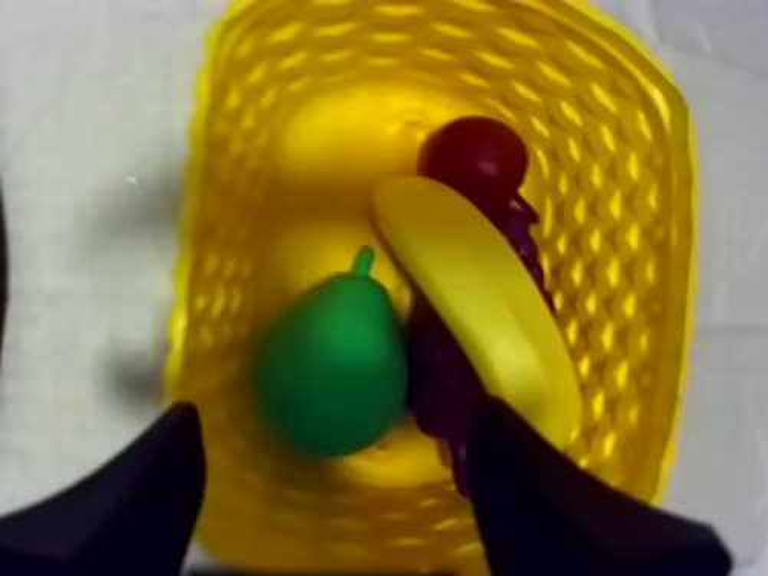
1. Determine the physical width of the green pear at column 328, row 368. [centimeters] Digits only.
6.2
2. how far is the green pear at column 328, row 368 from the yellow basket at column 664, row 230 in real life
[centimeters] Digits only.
13.9
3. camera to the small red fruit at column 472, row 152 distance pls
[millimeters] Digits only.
240
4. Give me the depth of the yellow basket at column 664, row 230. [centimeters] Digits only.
20.9
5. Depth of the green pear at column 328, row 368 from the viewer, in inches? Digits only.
8.2
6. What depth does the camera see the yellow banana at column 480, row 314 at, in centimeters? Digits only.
20.3
